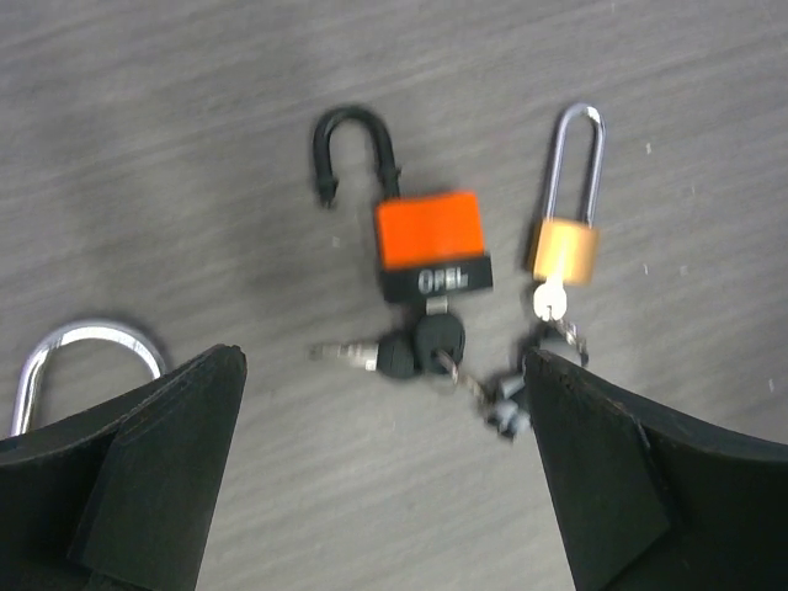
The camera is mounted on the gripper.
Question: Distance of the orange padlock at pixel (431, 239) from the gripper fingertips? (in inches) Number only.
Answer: 2.6

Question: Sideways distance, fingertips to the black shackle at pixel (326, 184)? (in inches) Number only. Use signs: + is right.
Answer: -1.0

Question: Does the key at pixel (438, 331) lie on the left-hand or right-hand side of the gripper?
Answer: right

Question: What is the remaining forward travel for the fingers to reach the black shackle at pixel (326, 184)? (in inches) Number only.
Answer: 3.2

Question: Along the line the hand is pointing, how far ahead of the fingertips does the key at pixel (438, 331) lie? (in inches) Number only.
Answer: 1.6

